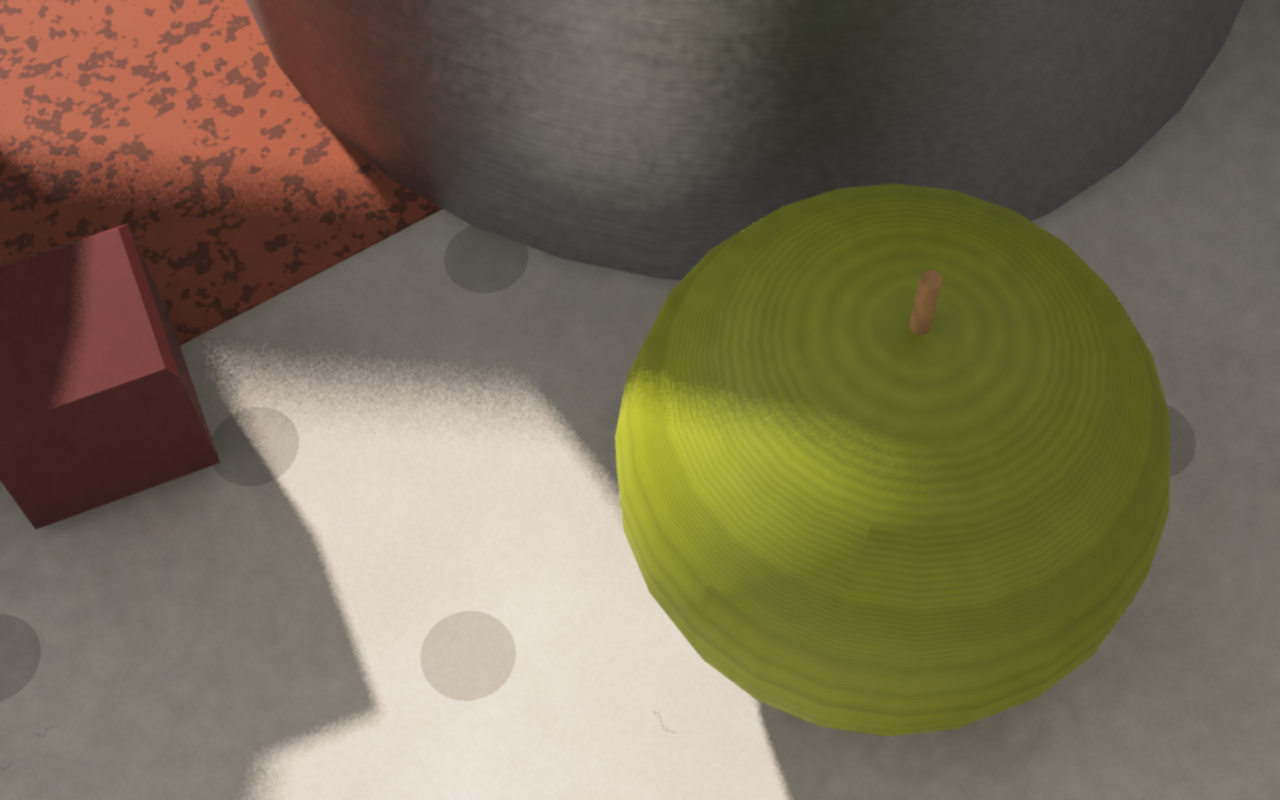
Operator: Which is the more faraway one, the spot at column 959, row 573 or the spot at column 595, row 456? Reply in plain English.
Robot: The spot at column 595, row 456, I'd say.
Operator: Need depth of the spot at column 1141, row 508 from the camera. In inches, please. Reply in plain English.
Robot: 8.6 inches from the camera.
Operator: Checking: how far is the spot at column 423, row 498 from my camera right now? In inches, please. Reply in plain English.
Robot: Estimated at 10.9 inches.
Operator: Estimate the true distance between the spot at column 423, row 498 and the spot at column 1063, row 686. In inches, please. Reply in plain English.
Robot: Straight line: 3.9 inches.
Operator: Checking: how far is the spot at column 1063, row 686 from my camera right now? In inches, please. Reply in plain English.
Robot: Somewhere near 10.2 inches.
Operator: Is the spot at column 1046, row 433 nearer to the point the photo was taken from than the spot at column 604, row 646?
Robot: Yes.
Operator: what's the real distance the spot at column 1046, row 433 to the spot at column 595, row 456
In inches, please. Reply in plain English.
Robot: Roughly 3.5 inches in a straight line.
